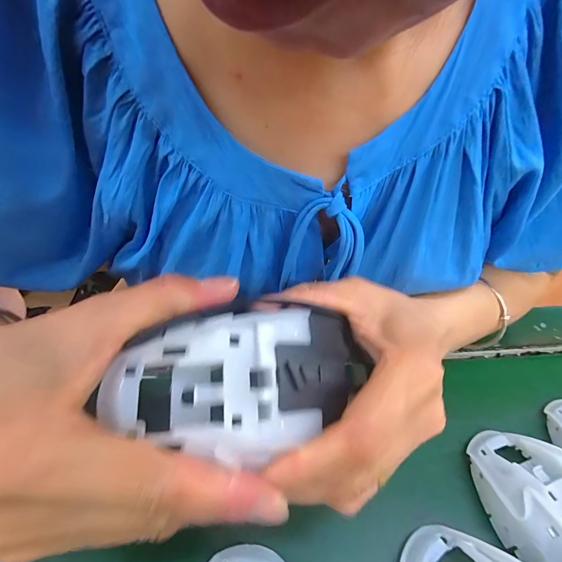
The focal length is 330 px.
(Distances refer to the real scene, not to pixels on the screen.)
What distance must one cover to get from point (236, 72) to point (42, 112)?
0.268 ft

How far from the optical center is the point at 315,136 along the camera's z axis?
151 millimetres

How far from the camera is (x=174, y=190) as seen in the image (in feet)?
0.526

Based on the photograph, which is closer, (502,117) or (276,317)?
(276,317)

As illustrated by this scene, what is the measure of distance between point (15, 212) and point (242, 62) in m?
0.126

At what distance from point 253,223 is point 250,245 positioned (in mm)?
13

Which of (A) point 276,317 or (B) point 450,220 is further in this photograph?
(B) point 450,220

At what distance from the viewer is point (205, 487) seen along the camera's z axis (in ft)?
0.350

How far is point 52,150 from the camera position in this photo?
0.145 meters

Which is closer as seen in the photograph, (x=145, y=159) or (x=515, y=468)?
(x=145, y=159)

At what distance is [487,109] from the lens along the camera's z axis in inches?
5.99

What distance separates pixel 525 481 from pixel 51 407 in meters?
0.229

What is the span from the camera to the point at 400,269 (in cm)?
19.3

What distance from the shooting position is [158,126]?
0.148 metres

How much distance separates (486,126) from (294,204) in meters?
0.098

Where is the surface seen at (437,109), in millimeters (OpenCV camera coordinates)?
(72, -79, 152)

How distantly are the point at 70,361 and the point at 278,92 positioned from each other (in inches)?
5.19

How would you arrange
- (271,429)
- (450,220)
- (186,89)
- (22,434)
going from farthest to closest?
(450,220)
(186,89)
(271,429)
(22,434)

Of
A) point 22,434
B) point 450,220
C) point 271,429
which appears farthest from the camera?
point 450,220

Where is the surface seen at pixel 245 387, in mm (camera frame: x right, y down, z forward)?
(-13, 39, 120)

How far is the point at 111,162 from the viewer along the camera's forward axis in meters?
0.150

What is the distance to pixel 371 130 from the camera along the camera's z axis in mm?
155

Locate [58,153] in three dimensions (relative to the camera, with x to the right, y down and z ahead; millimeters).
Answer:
(-99, -57, 147)
